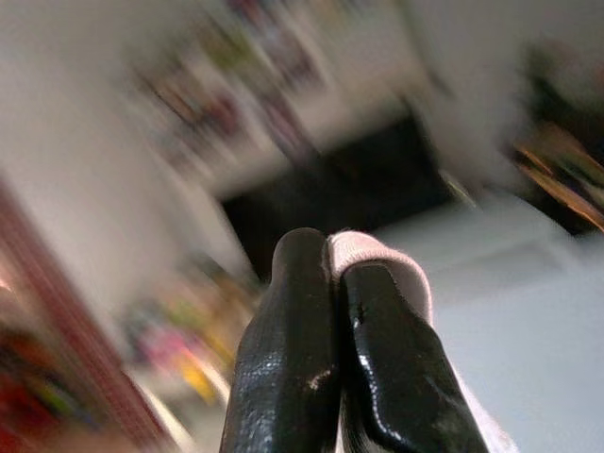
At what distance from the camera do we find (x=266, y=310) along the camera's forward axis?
6.7cm

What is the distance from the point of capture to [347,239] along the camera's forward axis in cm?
8.9

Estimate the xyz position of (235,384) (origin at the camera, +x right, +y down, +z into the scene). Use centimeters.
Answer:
(-1.1, 2.5, 6.0)

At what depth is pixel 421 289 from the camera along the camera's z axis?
8.5cm

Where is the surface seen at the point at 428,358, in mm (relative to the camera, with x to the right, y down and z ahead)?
(19, 20, 59)

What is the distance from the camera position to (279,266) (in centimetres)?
7.9

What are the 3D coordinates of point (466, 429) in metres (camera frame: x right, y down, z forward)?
(0.023, 0.030, 0.056)

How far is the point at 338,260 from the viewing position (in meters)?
0.080

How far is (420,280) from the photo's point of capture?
0.086 m

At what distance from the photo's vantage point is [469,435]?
0.056 m

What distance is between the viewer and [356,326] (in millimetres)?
64

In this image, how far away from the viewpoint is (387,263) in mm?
81
